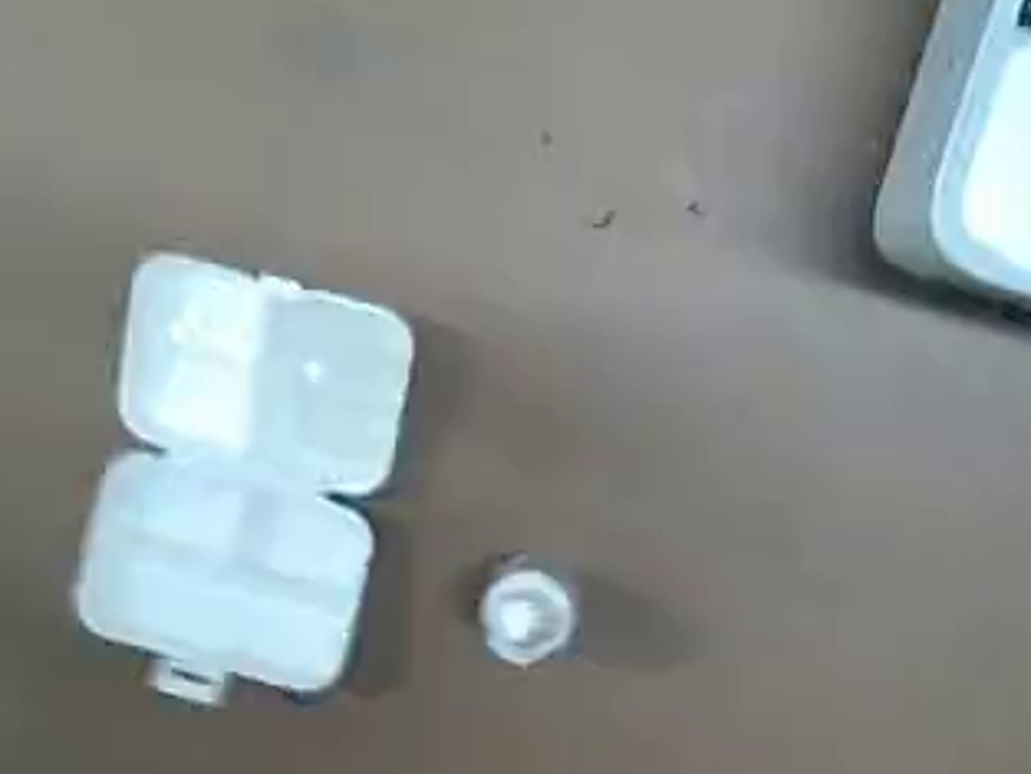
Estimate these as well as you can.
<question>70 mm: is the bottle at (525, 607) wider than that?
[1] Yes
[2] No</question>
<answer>[2]</answer>
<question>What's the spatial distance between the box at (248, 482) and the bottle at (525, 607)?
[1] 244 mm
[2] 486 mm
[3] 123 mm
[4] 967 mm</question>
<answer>[3]</answer>
